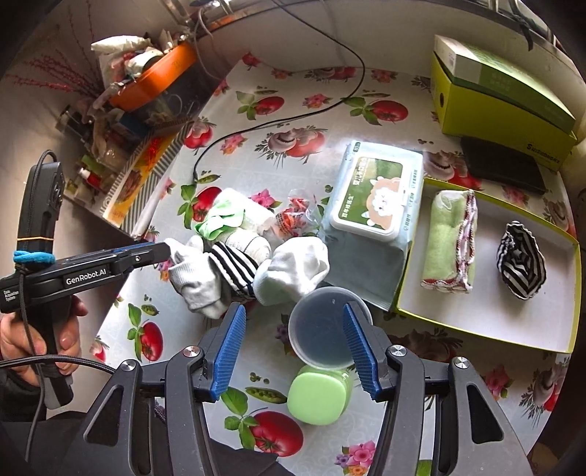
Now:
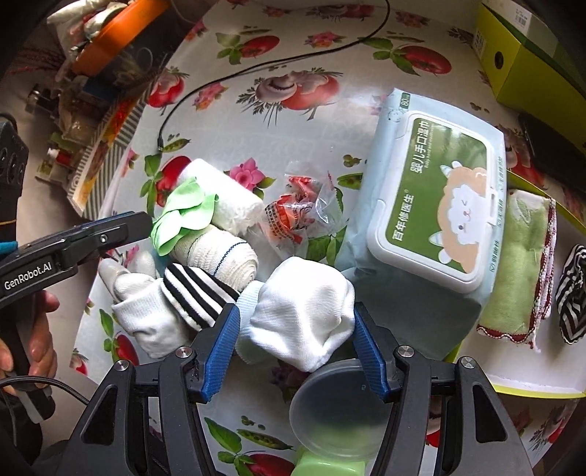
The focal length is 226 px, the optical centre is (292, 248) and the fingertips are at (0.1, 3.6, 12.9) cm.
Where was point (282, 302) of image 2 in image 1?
[287, 253]
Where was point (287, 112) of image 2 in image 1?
[289, 159]
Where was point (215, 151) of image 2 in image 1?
[240, 184]
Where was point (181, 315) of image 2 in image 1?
[221, 273]
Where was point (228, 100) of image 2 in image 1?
[248, 148]
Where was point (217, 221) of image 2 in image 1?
[244, 226]
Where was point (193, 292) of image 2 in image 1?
[230, 259]
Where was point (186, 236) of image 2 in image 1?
[224, 232]
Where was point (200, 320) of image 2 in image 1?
[234, 277]
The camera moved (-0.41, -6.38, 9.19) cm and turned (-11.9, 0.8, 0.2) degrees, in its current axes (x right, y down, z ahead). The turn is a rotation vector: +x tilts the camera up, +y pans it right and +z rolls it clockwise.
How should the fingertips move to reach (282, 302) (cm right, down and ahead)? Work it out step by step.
In image 1: (287, 253)
Lens distortion: small
Corrected for the turn = (287, 253) rotated by (11.9, -0.8, -0.2) degrees = (284, 206)
Parallax in y = 206 - 302 = -96 px
Pixels from centre = 206 - 248 = -42 px
Depth = (focal length × move down - pixels from centre × move ahead) / parallax = (226 × (-6.38) - (-42) × 9.19) / (-96) = (-1441.88 - (-385.98)) / (-96) = -1055.9 / (-96) = 11.0 cm
Right of the camera = (x - centre x) × depth / focal length = (282 - 292) × 11.0 / 226 = -0.5 cm
Down from the camera = (y - centre y) × depth / focal length = (302 - 248) × 11.0 / 226 = 2.6 cm
From the fingertips = (right, down, depth) - fingertips = (-0.5, 2.6, 11.0) - (0.1, 3.6, 12.9) = (-0.6, -1.0, -1.9) cm
Between the fingers? maybe
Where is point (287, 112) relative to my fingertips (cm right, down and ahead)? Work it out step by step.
In image 1: (289, 159)
Lens distortion: too large to triangulate
Depth by eye ≈ 20.0 cm
Right of the camera ≈ -0.5 cm
Down from the camera ≈ -13.9 cm
From the fingertips = (right, down, depth) - fingertips = (-0.5, -13.9, 20.0) - (0.1, 3.6, 12.9) = (-0.6, -17.5, 7.1) cm
Between the fingers? no
